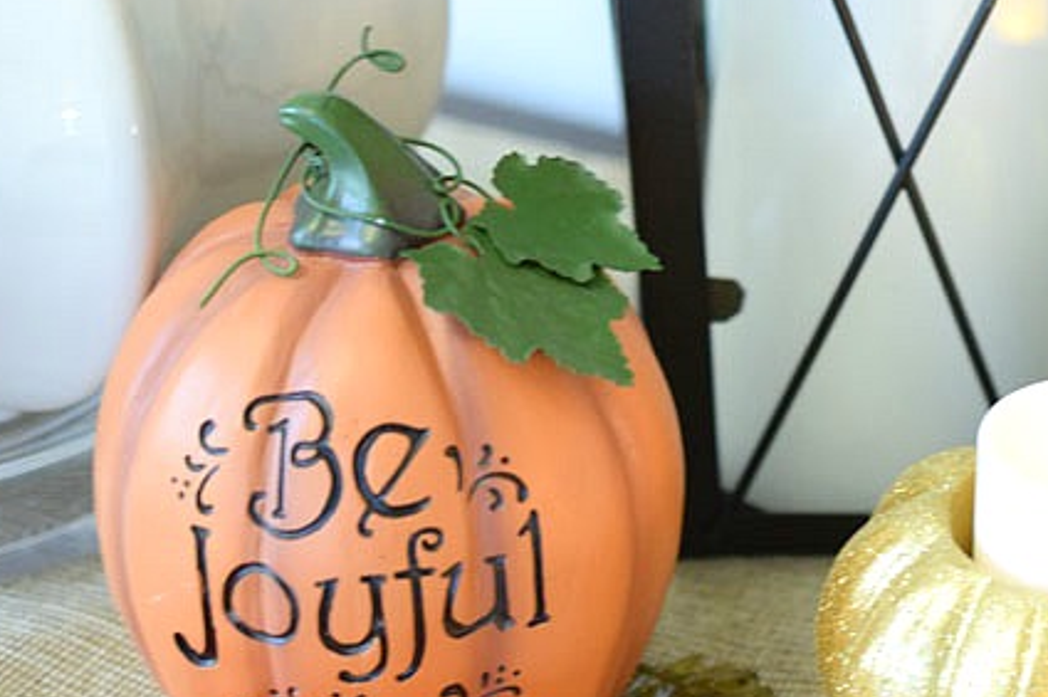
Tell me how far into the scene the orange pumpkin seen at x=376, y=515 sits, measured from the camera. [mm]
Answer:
523
